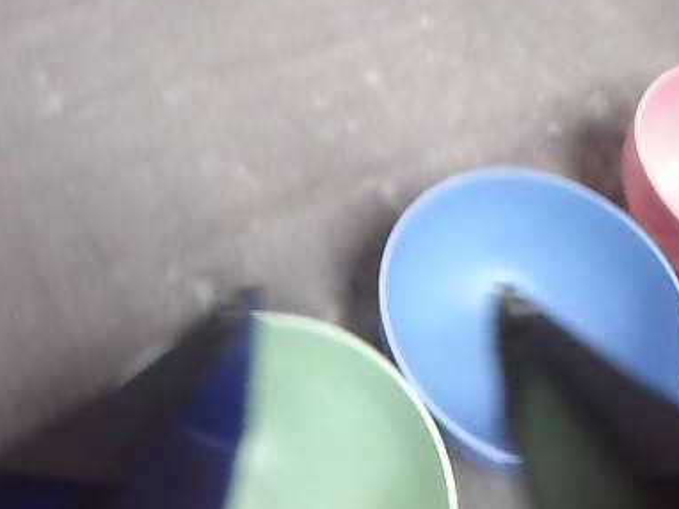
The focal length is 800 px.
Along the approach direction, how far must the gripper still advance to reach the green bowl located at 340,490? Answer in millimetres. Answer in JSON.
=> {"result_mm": 171}
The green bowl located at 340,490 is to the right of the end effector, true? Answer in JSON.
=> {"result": false}
